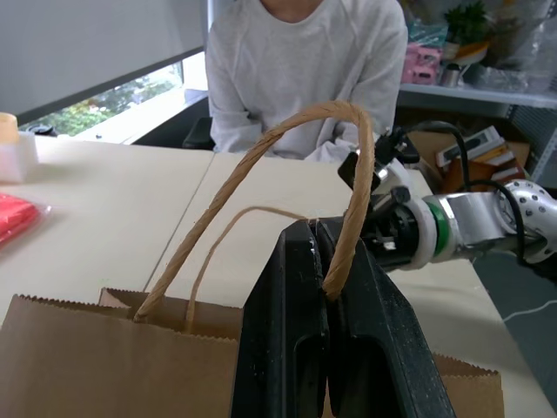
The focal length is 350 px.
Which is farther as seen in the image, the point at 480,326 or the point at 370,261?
the point at 480,326

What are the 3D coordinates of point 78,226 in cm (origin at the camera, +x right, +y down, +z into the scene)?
(-26.3, 2.5, 44.9)

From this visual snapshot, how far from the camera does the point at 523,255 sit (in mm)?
309

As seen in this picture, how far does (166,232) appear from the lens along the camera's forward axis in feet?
1.485

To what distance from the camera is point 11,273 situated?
1.231ft

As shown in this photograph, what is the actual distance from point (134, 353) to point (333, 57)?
29.69 inches

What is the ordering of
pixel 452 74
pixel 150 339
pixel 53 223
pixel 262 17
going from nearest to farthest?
pixel 150 339, pixel 53 223, pixel 262 17, pixel 452 74

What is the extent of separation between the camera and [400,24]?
0.737 metres

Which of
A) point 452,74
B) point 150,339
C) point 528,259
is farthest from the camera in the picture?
point 452,74

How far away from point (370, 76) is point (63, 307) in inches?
30.70

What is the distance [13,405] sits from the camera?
117 mm

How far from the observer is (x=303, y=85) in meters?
0.789

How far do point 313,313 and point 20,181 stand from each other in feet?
1.956

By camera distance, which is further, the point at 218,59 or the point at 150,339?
the point at 218,59

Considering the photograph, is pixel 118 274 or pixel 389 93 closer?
pixel 118 274

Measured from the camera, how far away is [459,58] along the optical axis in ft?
4.449

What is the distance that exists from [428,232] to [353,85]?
58.5 centimetres

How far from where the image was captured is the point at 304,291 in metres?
0.063

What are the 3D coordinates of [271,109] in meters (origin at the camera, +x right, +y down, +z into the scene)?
(-0.016, -0.247, 0.856)

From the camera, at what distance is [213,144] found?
0.913m

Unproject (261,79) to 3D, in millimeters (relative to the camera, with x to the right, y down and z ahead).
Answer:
(-40, -302, 804)

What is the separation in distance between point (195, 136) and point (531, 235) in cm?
80.9

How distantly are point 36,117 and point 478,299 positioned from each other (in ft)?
3.451
